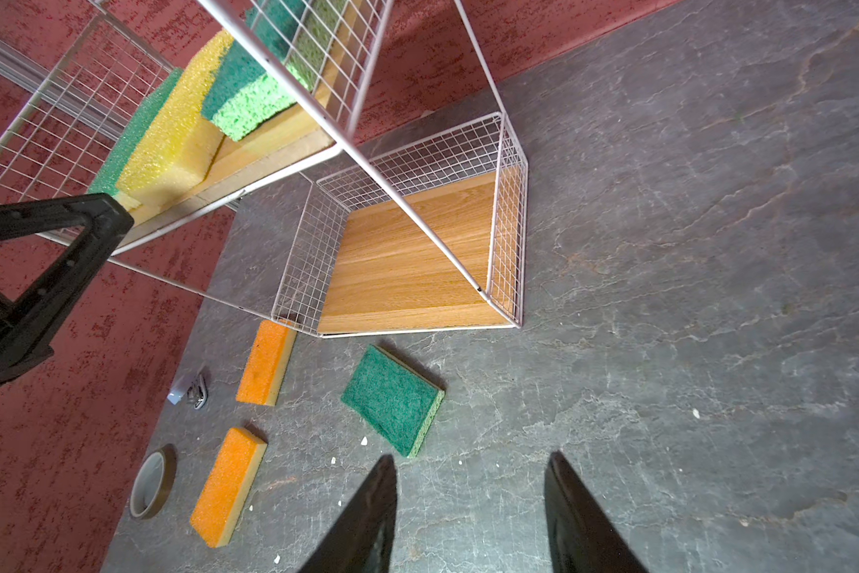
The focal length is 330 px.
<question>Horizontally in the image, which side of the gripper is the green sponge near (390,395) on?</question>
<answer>left</answer>
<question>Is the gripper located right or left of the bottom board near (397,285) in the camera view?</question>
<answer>right</answer>
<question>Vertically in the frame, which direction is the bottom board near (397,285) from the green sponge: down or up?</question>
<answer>up</answer>
